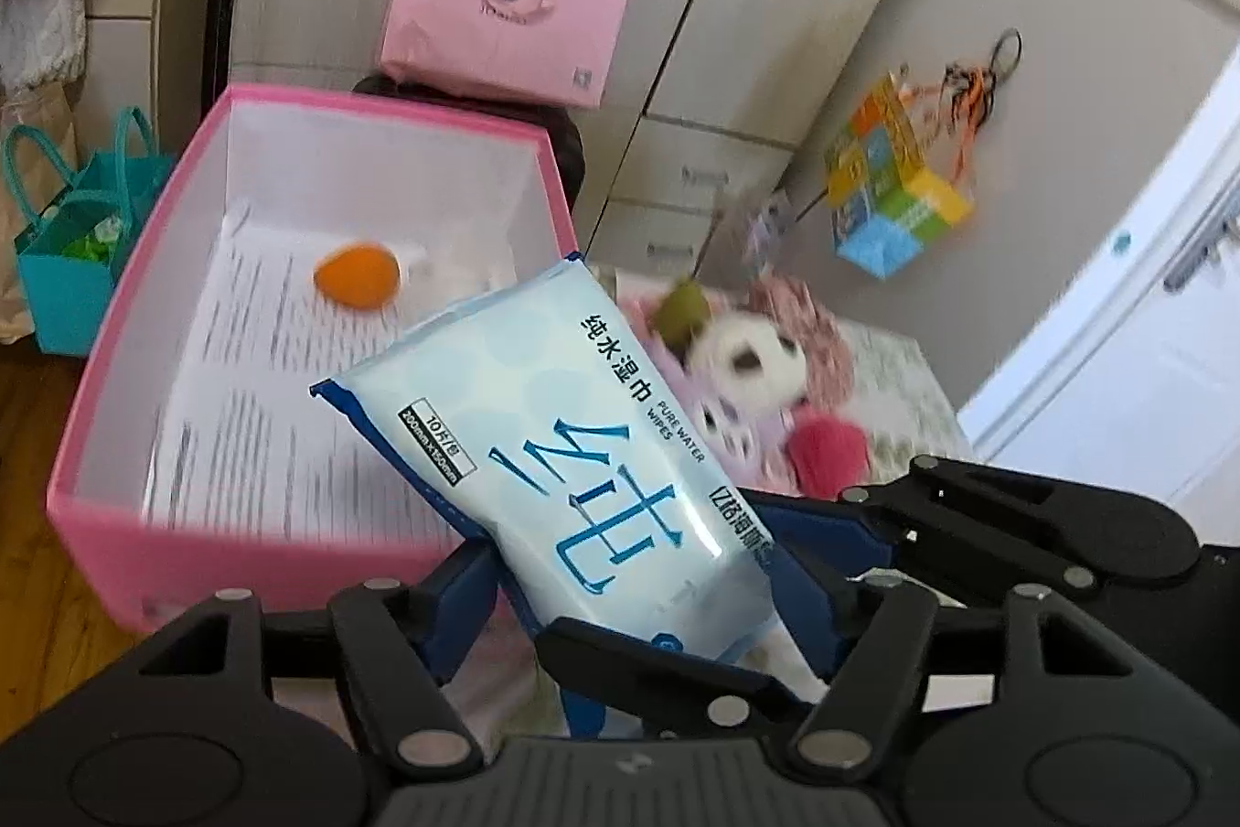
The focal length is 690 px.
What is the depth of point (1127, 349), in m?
0.82
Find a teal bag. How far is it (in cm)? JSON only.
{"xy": [70, 291], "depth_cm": 68.0}
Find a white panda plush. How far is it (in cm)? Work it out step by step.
Position in the image: (741, 353)
Edge pixels: (704, 326), (797, 401)
Size in pixels = √((797 − 704)² + (401 − 326)²) = 119 px
Real size ≈ 7.7 cm
Distance = focal length × real size / size in pixels = 690 × 7.7 / 119 = 44.6 cm
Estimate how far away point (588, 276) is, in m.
0.18
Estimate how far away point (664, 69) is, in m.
1.07
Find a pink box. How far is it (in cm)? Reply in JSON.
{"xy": [304, 167], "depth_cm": 37.5}
